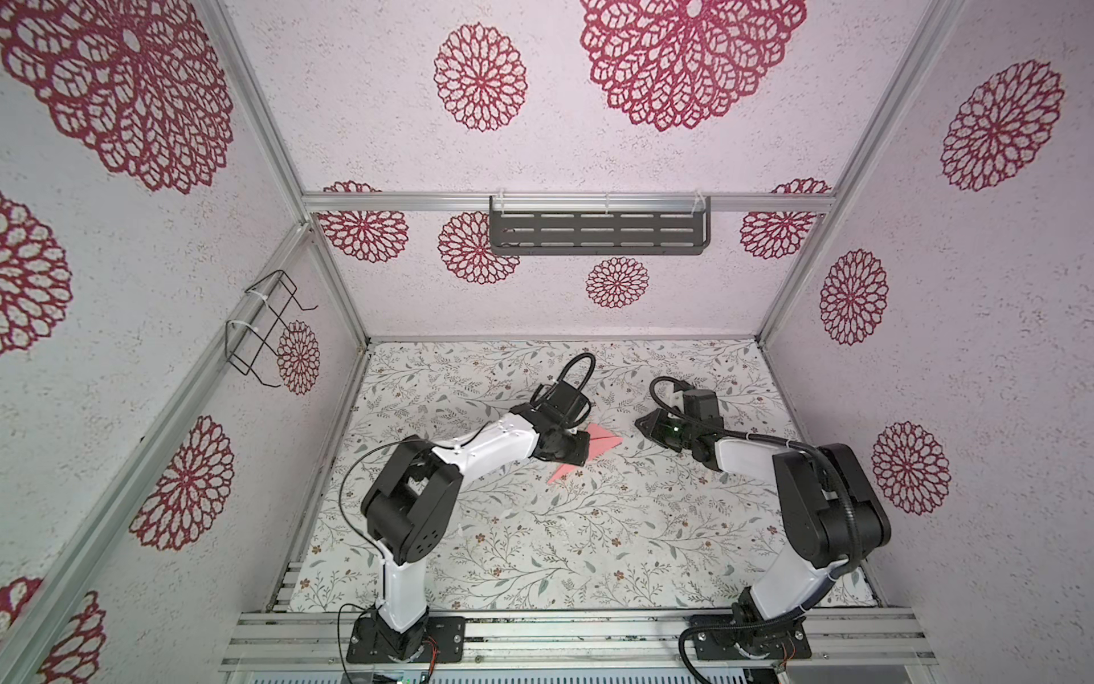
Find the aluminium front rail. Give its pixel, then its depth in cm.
(278, 640), 76.6 cm
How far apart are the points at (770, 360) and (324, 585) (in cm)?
126.7
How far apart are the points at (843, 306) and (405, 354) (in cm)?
110.5
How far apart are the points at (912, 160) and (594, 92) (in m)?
0.601
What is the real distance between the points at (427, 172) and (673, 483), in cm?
86.9
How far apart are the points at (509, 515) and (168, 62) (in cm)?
94.4
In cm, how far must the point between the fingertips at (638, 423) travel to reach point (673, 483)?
15.3
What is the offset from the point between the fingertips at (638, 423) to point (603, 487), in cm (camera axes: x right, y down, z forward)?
-8.8, 13.9, -4.2
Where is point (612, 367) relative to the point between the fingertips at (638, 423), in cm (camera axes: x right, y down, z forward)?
-2.9, -13.5, 19.2
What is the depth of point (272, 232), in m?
0.878
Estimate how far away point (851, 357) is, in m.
0.946
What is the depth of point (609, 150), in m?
0.882
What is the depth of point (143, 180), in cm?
59.2
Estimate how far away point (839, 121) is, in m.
0.845
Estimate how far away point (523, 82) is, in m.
0.787
